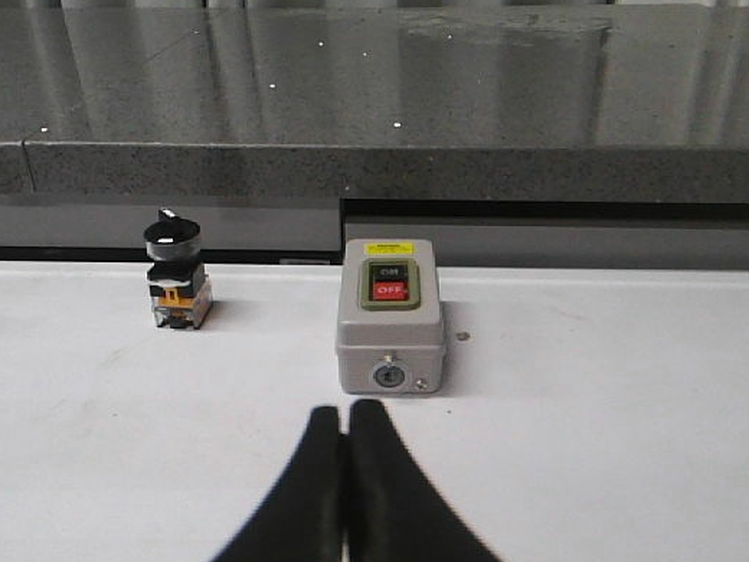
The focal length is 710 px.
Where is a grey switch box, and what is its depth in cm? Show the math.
Position in the image: (389, 314)
Endpoints: (339, 317), (441, 317)
Size in the image = 441 - 339 = 102 px
Real size ≈ 5.4 cm
Depth = focal length · real size / size in the image = 710 · 5.4 / 102 = 37.6 cm
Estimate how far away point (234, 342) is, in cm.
44.3
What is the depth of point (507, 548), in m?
0.303
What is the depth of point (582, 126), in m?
0.503
